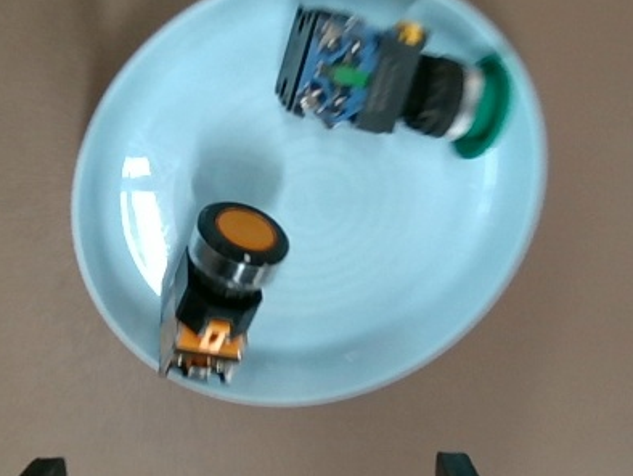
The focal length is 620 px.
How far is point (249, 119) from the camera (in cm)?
23.5
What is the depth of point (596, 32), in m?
0.25
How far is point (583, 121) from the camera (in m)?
0.27
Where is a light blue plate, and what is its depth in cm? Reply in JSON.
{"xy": [450, 275], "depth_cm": 28.8}
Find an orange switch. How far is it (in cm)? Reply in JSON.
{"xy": [220, 282], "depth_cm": 22.2}
